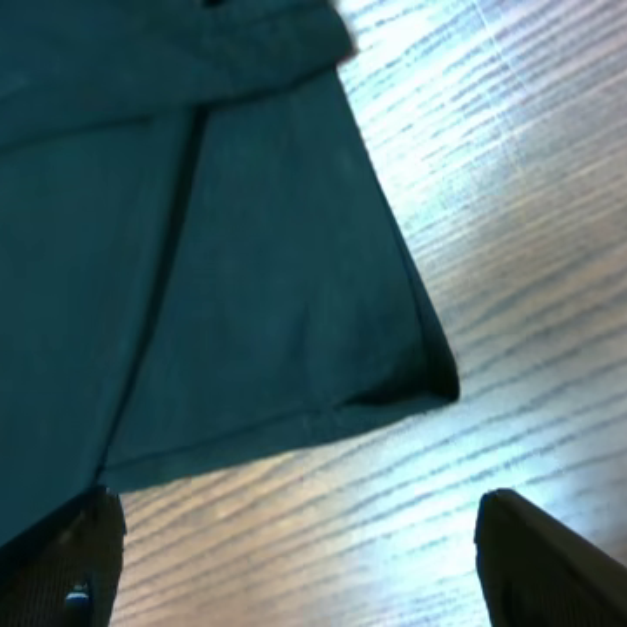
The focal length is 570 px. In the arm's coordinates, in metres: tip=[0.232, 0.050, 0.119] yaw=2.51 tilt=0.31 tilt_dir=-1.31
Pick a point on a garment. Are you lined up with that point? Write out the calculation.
Garment: at (84, 289)
Spot straight below the gripper: (382, 327)
Gap right in the image ≈ -0.130 m
Gap up in the image ≈ 0.008 m
Image right, in the arm's axes = (cos(yaw), sin(yaw)) = (cos(2.51), sin(2.51)) = (-0.807, 0.590)
Image up, in the arm's axes = (-sin(yaw), cos(yaw)) = (-0.590, -0.807)
Move = gap right · image right + gap up · image up = -0.130 · (-0.807, 0.590) + 0.008 · (-0.590, -0.807) = (0.100, -0.083) m
New position = tip + move = (0.232, 0.050) + (0.100, -0.083) = (0.332, -0.033) m
Distance to move = √(0.100² + (-0.083)²) = 0.130 m
Lined up (within 0.02 m)? 0.130 ≥ 0.02, so no
